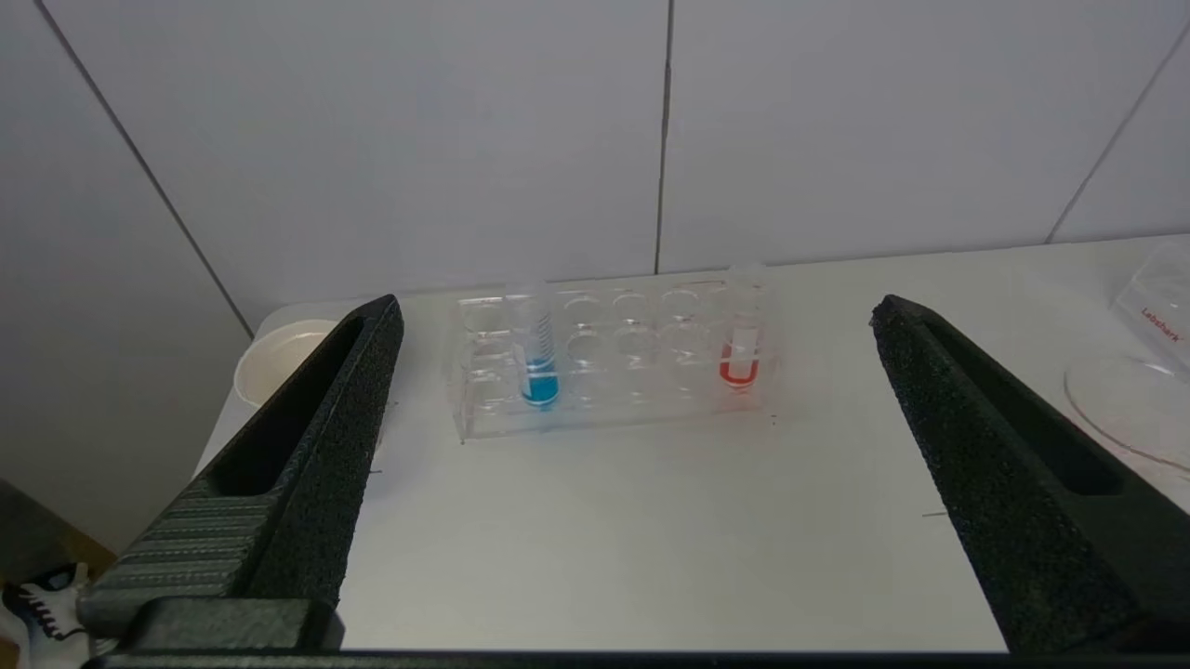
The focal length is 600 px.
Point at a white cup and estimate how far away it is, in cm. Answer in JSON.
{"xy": [279, 351], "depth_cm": 42.0}
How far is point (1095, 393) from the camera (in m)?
0.472
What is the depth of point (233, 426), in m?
0.492
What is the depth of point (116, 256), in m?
0.523
